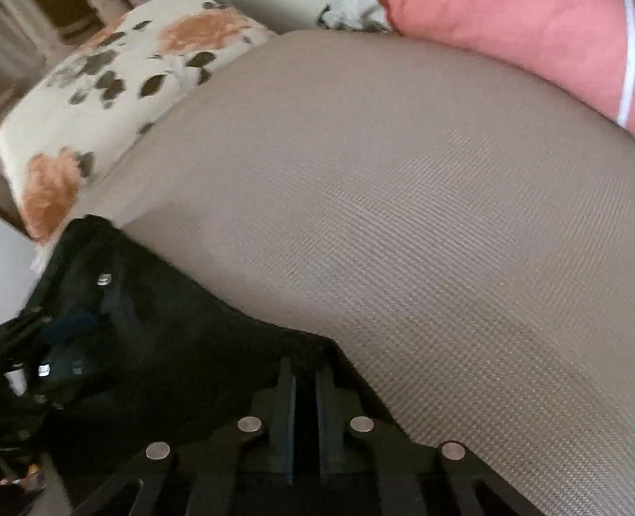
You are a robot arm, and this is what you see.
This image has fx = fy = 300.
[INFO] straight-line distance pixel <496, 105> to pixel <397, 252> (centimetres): 16.8
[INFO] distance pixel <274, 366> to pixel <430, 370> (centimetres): 7.0
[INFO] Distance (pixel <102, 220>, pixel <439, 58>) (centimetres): 37.8
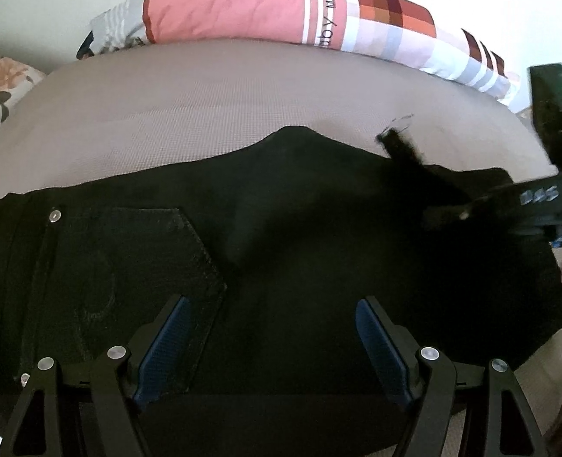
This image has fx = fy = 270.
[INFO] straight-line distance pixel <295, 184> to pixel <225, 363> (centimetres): 13.1
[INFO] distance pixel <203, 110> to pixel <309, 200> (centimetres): 16.3
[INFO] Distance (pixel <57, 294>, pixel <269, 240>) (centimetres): 14.9
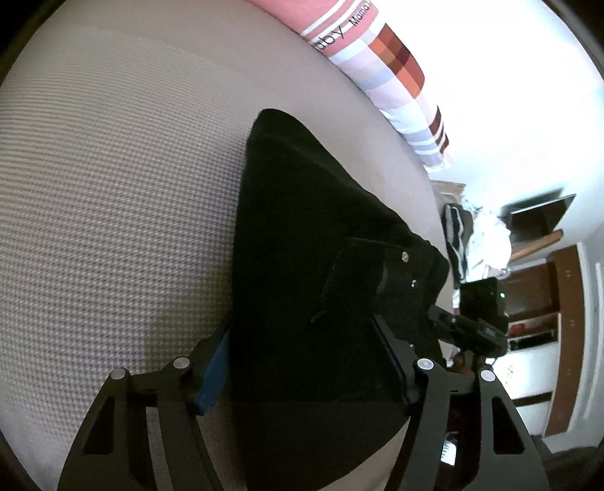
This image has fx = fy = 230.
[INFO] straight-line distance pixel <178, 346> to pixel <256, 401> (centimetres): 5.0
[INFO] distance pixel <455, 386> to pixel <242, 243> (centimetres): 11.8
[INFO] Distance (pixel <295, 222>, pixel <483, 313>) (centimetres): 30.8
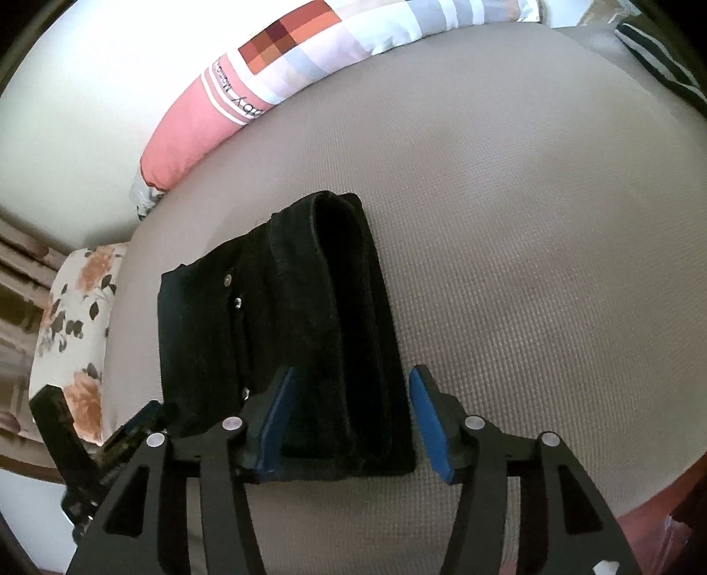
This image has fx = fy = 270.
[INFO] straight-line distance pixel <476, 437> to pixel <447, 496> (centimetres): 8.5
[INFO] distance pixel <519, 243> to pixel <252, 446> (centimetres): 17.5
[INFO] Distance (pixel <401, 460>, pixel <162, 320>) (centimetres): 27.8
